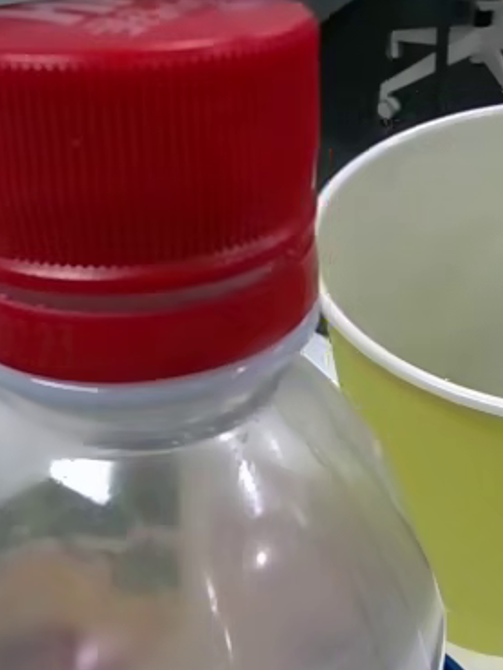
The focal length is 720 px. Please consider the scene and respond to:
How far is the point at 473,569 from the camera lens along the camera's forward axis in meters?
0.331

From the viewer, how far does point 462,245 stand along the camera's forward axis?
1.324 feet

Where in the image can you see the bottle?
(158,614)

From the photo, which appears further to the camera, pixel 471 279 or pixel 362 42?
pixel 362 42

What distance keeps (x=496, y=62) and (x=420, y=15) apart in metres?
0.730

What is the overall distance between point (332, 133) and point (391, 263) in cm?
209.6

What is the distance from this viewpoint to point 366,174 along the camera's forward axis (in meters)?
0.349

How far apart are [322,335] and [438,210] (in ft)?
0.765

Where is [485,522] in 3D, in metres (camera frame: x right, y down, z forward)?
(0.095, 0.077, 0.295)

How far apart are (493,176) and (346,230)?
0.301ft

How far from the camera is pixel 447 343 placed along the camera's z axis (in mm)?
445

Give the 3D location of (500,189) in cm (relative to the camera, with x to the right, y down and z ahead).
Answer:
(12.7, -7.4, 38.7)

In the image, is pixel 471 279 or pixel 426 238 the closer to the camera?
pixel 426 238

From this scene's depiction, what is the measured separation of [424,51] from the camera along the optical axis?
2.624 m

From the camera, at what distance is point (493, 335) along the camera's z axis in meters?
0.446

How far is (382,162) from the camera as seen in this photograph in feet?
1.165

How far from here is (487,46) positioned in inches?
91.75
